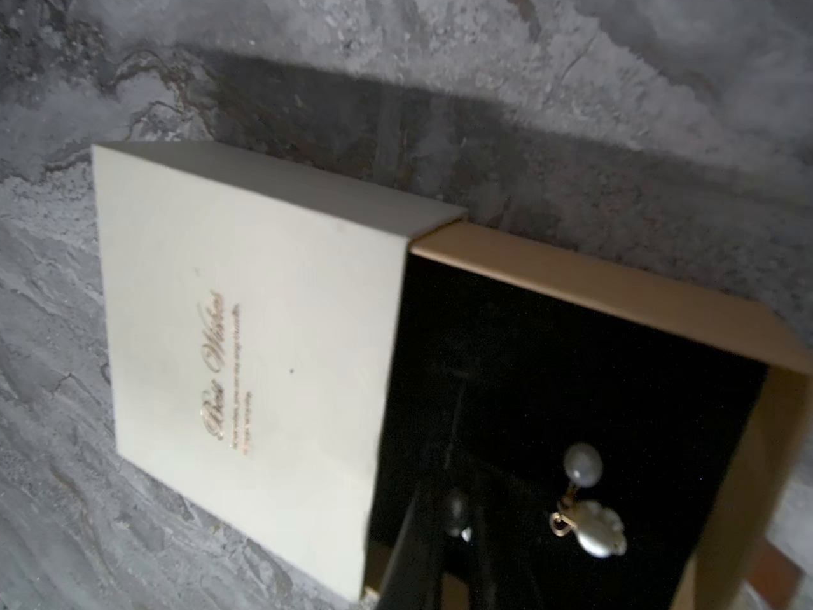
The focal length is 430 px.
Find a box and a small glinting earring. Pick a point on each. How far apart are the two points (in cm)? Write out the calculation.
Box: at (337, 334), depth ~ 9.1 cm
Small glinting earring: at (604, 546), depth ~ 9.3 cm
Difference in the image plane ~ 7.2 cm
Depth difference = 9.3 - 9.1 = 0.2 cm
Total distance = sqrt(difference in the image plane**2 + depth difference**2) = sqrt(7.2**2 + 0.2**2) = 7.2 cm
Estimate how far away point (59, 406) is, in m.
0.213
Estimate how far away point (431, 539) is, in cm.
7.4
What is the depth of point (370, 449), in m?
0.094
